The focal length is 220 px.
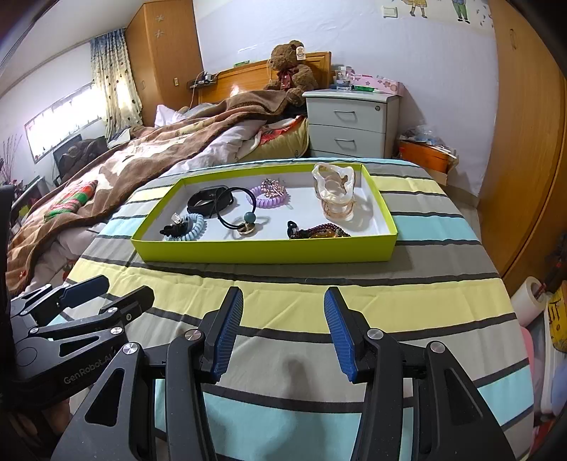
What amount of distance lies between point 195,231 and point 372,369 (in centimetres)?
22.5

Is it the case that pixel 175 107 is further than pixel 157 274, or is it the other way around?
pixel 175 107

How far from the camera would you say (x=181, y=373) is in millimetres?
55

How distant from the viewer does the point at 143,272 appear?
0.209 meters

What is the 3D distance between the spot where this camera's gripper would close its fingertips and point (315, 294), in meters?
0.051

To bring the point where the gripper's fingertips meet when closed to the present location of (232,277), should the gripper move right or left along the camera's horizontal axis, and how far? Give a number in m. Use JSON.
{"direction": "left", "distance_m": 0.046}

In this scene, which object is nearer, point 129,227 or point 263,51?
point 129,227

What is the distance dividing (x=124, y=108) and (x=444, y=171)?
3046mm

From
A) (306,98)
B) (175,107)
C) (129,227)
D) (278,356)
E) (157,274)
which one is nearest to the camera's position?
(278,356)

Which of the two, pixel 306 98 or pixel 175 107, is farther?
pixel 175 107

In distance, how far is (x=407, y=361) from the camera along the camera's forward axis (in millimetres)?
64

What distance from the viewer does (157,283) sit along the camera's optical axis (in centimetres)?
19.6

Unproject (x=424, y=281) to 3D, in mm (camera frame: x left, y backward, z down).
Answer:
(-126, -162, 38)

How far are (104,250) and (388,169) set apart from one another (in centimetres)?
47.7

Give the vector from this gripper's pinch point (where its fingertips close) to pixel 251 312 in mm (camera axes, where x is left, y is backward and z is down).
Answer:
(26, -36, 23)

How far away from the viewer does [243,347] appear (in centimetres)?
14.3

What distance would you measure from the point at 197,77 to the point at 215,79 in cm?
23.8

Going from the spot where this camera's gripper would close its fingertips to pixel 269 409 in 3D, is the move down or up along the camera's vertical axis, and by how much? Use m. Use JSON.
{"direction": "down", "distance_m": 0.072}

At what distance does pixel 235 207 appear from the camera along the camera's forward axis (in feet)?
0.903

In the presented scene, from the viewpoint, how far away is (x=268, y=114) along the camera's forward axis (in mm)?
917

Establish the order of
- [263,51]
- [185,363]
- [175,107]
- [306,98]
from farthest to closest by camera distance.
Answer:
[175,107], [263,51], [306,98], [185,363]

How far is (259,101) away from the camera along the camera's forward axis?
3.171ft

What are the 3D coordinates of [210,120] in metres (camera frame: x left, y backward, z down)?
(0.374, -0.984, -0.620)

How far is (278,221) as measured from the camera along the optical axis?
0.243 meters

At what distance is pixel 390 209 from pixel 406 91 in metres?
1.172

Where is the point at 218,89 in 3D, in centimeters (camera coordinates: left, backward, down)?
(57.6, -159.9, -135.7)

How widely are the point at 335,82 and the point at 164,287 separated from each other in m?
1.374
